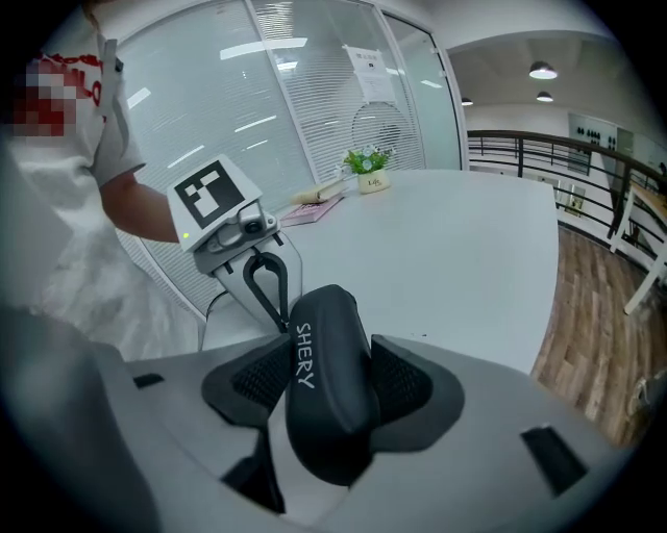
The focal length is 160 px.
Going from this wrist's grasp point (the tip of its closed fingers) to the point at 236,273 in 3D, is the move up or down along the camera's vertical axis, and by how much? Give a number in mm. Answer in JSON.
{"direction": "up", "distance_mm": 41}

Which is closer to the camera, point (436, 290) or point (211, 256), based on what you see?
point (211, 256)

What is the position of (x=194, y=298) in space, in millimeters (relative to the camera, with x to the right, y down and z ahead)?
(-868, 230, 783)

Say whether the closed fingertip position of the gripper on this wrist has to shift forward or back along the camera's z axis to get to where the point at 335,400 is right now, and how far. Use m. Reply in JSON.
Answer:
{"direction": "back", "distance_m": 0.041}

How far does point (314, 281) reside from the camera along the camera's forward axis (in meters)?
0.25

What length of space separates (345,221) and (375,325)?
30.9cm

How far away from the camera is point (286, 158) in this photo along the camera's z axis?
773 mm

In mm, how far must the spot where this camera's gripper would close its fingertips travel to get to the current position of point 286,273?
89

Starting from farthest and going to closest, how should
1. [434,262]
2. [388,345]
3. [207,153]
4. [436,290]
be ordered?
[207,153] > [434,262] > [436,290] > [388,345]

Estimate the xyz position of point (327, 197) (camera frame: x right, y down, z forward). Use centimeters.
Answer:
(-2.1, -23.8, 55.8)

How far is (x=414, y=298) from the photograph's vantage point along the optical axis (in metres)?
0.17

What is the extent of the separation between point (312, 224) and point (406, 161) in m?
1.18

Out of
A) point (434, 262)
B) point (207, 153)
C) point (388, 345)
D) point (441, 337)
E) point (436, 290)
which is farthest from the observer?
point (207, 153)

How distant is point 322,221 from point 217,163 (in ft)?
1.17

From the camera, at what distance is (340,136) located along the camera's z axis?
32.76 inches

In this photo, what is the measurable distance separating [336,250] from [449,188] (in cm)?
41.5

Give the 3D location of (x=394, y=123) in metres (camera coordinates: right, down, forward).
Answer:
(0.465, -1.058, 0.929)

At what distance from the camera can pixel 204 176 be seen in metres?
0.12

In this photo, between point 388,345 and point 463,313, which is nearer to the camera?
point 388,345

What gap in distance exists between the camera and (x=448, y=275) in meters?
0.17

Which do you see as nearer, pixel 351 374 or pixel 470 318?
pixel 351 374

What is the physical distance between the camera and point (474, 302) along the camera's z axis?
0.13 m

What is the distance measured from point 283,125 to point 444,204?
891 mm

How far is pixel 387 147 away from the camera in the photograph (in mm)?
991

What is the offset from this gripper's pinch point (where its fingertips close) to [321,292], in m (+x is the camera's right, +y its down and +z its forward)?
(-0.003, -0.029, 0.018)

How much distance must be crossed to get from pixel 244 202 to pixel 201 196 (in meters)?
0.04

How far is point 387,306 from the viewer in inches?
6.81
